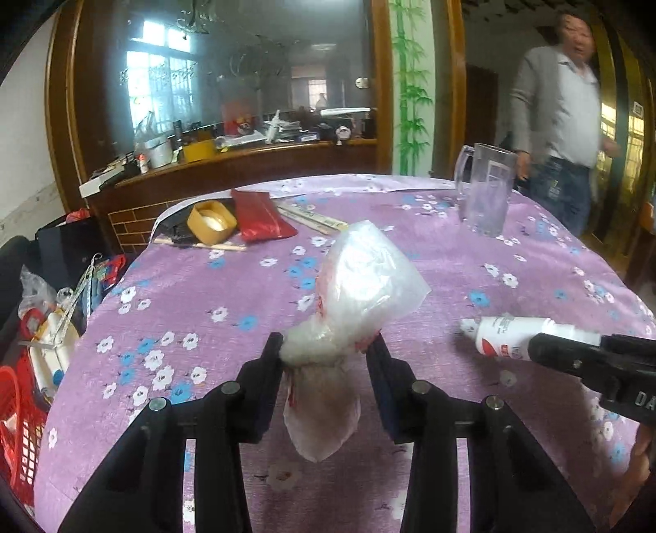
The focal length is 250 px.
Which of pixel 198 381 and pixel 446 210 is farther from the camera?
pixel 446 210

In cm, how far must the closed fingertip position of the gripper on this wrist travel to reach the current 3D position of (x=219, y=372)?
11.8

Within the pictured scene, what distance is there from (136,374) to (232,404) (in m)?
0.193

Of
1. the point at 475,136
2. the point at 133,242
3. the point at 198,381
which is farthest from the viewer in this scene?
the point at 475,136

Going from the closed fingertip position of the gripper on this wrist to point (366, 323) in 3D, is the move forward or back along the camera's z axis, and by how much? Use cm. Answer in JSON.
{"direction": "back", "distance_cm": 2.9}

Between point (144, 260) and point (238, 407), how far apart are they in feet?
1.243

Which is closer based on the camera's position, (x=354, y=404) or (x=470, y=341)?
(x=354, y=404)

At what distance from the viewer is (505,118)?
9.813 ft

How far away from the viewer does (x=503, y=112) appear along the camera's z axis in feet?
9.661

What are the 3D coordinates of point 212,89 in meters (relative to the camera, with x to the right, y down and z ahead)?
(-0.404, -0.657, 0.648)

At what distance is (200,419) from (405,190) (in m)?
0.569

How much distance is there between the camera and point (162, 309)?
0.817 ft

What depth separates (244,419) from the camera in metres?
0.067

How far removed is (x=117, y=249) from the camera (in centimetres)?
85.8

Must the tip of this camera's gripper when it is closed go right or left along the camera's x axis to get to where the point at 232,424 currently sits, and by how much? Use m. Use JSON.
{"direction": "left", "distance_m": 0.029}

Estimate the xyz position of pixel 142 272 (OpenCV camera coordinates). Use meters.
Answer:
(-0.275, -0.002, 0.304)

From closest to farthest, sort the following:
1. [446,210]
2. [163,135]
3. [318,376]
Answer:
[318,376]
[446,210]
[163,135]

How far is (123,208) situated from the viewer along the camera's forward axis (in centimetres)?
72.7

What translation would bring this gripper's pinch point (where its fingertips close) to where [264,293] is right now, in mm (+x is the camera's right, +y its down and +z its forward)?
(-67, -14, 140)

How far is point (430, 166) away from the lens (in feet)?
2.799

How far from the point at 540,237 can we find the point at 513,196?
188mm

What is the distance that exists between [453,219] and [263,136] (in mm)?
605

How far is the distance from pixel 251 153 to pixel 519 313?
0.715 meters

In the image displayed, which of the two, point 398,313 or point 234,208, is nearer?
point 398,313

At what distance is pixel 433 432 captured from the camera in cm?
5.7

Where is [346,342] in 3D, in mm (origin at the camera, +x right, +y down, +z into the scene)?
(8, 28, 102)

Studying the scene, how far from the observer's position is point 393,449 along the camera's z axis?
136 millimetres
